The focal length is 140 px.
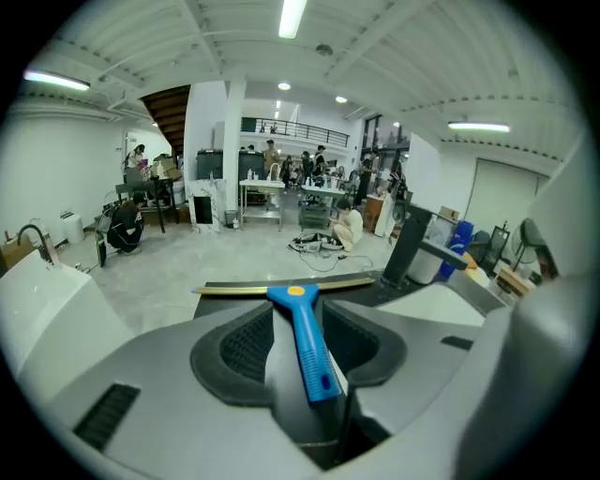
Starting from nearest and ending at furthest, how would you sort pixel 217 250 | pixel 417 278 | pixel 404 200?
pixel 417 278, pixel 217 250, pixel 404 200

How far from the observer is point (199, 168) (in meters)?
2.120

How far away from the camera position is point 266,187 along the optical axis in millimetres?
2201

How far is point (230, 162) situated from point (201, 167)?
0.661 m

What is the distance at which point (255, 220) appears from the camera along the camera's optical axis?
2717mm

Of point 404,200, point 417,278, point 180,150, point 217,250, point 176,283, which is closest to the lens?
point 417,278

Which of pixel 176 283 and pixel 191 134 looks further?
pixel 191 134

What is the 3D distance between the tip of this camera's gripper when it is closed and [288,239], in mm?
2101

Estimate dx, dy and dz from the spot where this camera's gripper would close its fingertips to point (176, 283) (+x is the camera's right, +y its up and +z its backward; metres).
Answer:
(-1.191, -0.410, -0.978)

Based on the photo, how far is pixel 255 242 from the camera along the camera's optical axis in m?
2.002

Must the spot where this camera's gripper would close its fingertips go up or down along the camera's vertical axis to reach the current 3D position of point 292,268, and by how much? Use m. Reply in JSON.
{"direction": "down", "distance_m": 0.318}

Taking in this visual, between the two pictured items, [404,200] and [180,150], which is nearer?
[404,200]

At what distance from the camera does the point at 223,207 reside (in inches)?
85.18

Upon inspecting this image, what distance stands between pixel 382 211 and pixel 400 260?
2957 millimetres

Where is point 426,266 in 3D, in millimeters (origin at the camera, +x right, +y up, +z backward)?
(316, -76, -276)

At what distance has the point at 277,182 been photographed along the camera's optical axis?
7.701 feet

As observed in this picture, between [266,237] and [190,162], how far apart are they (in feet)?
6.656

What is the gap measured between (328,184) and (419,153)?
4.269m

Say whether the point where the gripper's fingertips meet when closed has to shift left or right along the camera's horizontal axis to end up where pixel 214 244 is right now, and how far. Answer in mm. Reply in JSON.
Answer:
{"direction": "left", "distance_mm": 1179}

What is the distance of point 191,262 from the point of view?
1400mm

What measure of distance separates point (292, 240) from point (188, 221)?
6.623 ft

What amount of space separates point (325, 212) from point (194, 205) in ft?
7.809

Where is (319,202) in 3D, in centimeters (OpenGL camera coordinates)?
(44.1, 72.3, -291.3)

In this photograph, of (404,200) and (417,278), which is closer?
(417,278)

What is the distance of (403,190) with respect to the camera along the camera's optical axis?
8.241 feet

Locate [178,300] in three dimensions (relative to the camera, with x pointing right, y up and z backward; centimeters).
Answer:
(-103.9, -56.0, -94.8)

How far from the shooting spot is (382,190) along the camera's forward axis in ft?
9.148
